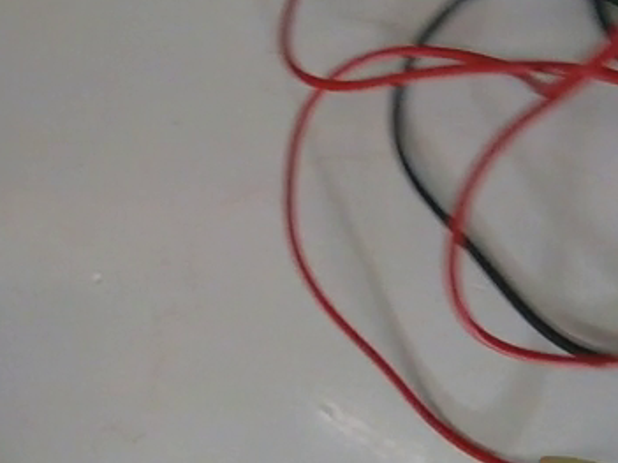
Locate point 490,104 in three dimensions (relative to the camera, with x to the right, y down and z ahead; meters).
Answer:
(0.053, -0.038, 0.212)

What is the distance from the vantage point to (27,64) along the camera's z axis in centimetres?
33.6

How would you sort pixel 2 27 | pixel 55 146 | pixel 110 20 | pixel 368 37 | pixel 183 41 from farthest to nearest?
pixel 2 27, pixel 55 146, pixel 110 20, pixel 183 41, pixel 368 37

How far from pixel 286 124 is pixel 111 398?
0.149 meters

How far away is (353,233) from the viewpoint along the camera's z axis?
0.778 ft

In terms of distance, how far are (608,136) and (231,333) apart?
146mm

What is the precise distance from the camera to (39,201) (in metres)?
0.330

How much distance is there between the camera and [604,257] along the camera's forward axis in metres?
0.196

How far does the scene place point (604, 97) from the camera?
0.641ft

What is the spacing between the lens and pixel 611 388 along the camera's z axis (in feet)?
0.639

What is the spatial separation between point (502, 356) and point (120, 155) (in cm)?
18.0

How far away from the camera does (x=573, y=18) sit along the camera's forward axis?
7.86 inches

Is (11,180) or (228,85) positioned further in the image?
(11,180)

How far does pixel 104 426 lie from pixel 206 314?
0.084 m

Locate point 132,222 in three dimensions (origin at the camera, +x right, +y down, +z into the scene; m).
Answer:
(-0.076, -0.004, 0.294)

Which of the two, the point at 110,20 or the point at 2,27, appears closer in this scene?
the point at 110,20

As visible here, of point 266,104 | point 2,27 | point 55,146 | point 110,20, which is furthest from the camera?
point 2,27

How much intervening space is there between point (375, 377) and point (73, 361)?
15.9 cm

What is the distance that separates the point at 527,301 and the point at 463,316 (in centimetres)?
1.9

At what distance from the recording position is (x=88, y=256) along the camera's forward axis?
0.311 metres

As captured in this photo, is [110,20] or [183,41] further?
[110,20]

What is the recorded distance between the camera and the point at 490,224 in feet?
0.695

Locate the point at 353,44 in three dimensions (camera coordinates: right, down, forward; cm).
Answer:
(1.4, -6.3, 23.7)
